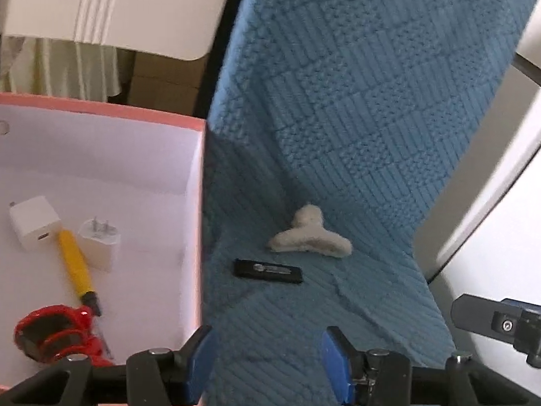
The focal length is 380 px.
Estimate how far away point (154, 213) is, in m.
0.457
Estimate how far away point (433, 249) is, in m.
0.672
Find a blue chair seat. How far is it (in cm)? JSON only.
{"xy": [321, 314], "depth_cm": 43.8}
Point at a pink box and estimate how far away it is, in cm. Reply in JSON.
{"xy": [35, 106], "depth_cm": 36.6}
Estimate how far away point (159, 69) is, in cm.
100.9
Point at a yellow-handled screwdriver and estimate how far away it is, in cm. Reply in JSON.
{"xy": [75, 268], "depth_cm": 35.0}
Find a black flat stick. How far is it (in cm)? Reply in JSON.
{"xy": [268, 272], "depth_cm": 45.1}
